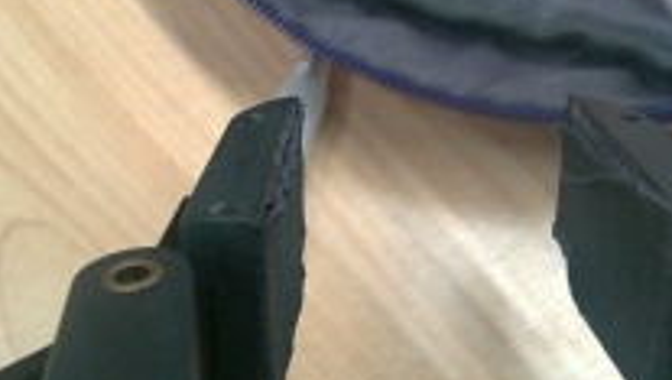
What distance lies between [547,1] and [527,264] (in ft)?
0.19

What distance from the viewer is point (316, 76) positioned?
0.16 m

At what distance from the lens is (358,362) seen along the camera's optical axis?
14.3 cm

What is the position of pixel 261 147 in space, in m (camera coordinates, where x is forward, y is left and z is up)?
(0.084, 0.009, 0.005)

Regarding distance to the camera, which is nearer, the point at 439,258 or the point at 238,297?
the point at 238,297

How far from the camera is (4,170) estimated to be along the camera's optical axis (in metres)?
0.17

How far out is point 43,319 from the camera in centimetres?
15.2

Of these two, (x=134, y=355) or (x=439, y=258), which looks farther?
(x=439, y=258)

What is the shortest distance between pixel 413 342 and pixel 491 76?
0.06m

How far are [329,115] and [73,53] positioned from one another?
0.07 m

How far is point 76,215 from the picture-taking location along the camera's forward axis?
0.523 feet

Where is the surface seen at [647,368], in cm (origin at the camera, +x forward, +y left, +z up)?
(7.7, -3.4, -1.9)

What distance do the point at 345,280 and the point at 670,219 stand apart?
8.6 centimetres

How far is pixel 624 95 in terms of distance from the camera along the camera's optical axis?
141mm

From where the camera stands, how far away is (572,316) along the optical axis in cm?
14.2

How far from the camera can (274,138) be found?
0.283 ft

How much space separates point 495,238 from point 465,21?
48 mm

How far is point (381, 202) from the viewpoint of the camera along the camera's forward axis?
153 millimetres

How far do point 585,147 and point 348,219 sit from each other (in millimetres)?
72

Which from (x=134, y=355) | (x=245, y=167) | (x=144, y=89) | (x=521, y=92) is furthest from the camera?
(x=144, y=89)

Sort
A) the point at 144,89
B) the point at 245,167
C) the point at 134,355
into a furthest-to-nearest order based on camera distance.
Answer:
the point at 144,89 > the point at 245,167 > the point at 134,355

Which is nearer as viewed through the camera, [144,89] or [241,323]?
[241,323]

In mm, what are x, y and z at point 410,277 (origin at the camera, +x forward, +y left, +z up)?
(147, -16, -18)
